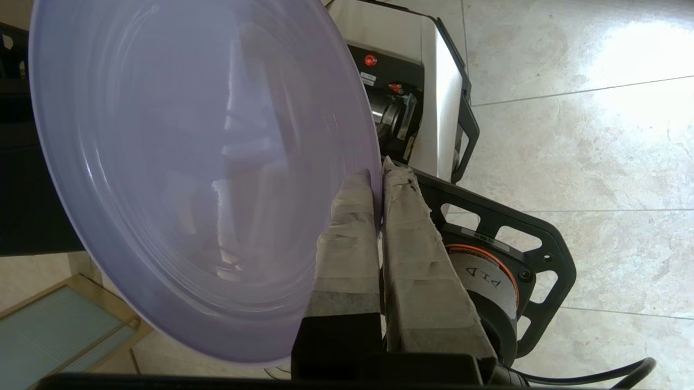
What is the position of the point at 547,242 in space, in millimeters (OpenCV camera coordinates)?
(174, 40, 304)

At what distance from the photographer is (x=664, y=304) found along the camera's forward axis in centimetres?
96.2

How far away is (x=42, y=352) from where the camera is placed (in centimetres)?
184.2

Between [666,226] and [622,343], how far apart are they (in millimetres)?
395

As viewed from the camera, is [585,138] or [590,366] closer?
[585,138]

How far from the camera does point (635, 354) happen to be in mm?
1038

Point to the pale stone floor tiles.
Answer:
(585, 163)

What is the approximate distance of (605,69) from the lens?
0.839m

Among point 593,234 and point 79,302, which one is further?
point 79,302

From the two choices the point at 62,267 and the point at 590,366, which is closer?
the point at 590,366

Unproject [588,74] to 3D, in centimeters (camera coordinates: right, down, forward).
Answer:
(59.4, -30.3, 85.8)

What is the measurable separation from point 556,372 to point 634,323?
0.303m

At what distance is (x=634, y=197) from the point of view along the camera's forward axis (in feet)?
2.974

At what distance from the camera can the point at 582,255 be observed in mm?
1011

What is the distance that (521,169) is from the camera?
1.002 metres

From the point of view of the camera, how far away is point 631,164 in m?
0.884

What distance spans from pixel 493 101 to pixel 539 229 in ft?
2.533

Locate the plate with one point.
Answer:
(205, 179)

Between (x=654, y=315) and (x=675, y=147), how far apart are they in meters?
0.487
